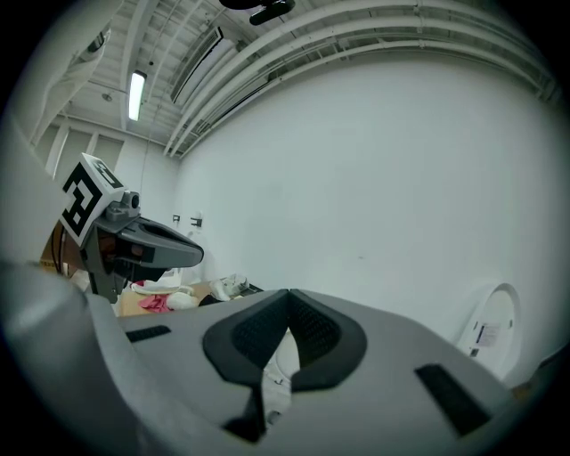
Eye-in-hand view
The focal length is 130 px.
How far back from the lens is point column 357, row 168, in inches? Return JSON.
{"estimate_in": 23.9}
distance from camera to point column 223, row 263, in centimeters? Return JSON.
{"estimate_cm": 110.7}
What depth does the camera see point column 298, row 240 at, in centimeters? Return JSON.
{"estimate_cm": 74.1}
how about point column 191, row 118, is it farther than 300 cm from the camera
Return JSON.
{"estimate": false}
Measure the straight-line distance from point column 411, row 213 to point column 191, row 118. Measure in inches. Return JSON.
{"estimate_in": 113.3}
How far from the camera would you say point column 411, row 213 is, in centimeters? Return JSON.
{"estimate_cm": 46.0}
